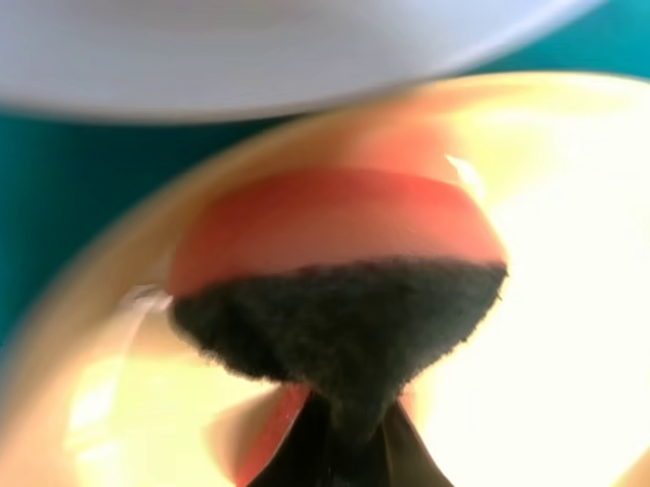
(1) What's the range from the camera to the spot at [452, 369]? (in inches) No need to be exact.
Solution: 4
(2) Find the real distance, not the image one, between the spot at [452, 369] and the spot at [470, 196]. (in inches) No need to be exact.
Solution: 2
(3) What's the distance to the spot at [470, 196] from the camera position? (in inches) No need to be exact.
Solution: 4
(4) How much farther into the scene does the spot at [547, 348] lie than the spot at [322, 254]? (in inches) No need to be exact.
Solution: 1
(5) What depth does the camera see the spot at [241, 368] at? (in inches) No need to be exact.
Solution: 4
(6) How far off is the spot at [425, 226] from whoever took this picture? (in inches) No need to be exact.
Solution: 3
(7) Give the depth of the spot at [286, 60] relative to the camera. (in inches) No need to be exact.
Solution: 3
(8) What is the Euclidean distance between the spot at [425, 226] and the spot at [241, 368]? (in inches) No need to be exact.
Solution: 2
